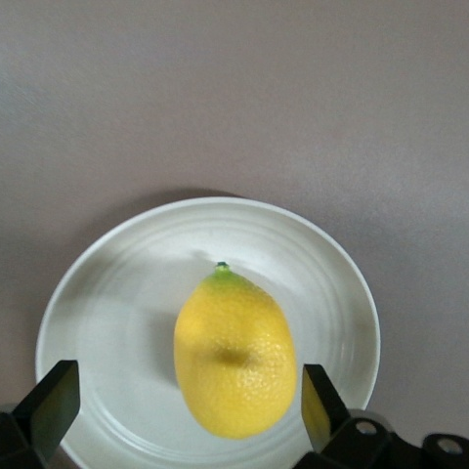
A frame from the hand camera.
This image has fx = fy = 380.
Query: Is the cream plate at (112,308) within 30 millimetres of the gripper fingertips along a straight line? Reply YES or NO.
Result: NO
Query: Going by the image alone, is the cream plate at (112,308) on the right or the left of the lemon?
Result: Left
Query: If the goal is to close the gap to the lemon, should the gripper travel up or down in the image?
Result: Up
